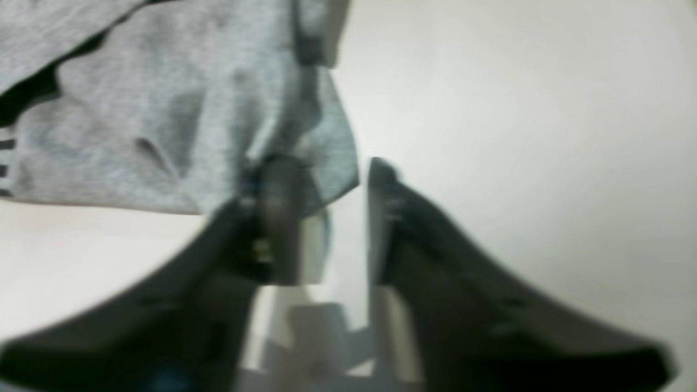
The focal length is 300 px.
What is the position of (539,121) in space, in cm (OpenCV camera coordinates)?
(7.3, -2.9, 11.5)

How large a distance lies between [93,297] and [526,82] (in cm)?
20.6

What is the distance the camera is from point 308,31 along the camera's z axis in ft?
0.392

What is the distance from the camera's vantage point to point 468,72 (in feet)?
0.385

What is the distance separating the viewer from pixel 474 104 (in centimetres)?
11.7

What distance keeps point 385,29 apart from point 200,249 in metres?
0.107

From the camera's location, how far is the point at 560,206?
0.114 metres

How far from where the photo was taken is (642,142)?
0.362ft

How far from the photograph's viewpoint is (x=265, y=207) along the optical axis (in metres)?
0.085

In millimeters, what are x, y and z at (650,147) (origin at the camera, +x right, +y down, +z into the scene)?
(113, -18, 110)

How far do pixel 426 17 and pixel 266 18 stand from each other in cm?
6.3

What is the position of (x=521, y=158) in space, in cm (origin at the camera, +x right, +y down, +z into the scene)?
(6.7, -1.5, 11.5)

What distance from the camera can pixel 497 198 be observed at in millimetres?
116

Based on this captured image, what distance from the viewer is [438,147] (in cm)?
11.9

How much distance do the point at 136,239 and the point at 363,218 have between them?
10.2 cm

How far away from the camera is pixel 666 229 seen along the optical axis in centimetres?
11.0

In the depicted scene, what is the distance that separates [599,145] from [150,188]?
0.174 meters

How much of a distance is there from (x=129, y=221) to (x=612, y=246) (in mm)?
199
